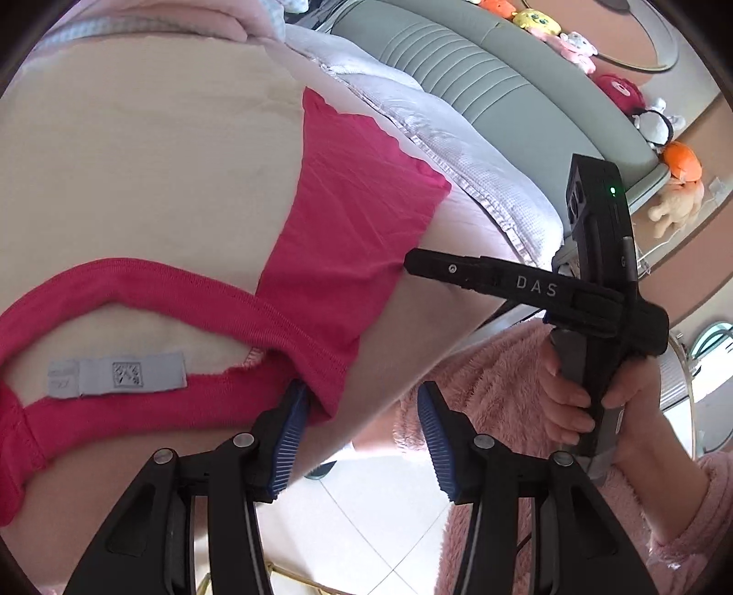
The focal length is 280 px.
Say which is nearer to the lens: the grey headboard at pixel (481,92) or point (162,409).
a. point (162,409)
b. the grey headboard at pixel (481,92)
a. point (162,409)
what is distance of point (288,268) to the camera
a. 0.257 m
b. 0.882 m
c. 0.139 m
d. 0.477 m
c. 0.139 m
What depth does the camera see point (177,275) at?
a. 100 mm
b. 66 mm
a. 100 mm
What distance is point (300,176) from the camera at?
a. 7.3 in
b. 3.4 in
a. 7.3 in
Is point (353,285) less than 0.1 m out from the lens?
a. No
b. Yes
a. No
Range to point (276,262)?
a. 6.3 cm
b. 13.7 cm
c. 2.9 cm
b. 13.7 cm
